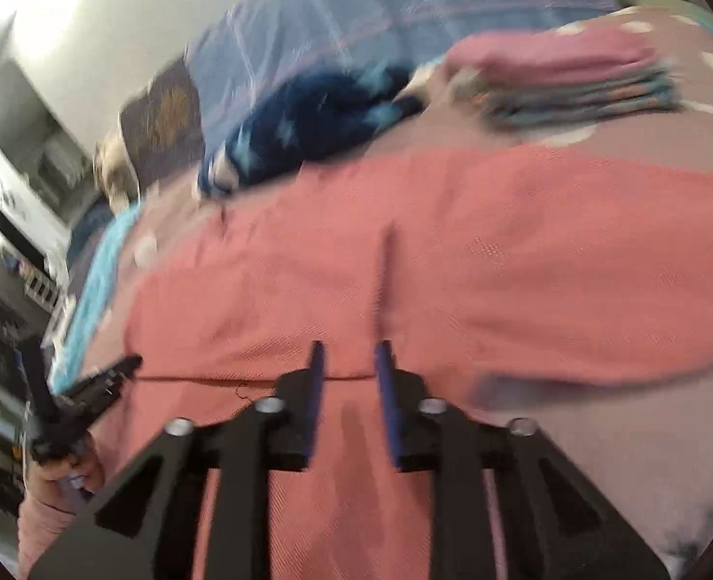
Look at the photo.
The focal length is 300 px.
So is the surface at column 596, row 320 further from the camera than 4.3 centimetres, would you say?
Yes.

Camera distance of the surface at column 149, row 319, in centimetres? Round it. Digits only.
29

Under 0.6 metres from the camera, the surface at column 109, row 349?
Yes.

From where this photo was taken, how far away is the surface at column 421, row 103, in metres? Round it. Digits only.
0.31

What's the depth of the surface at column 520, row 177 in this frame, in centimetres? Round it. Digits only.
16

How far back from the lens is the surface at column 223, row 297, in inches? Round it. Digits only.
9

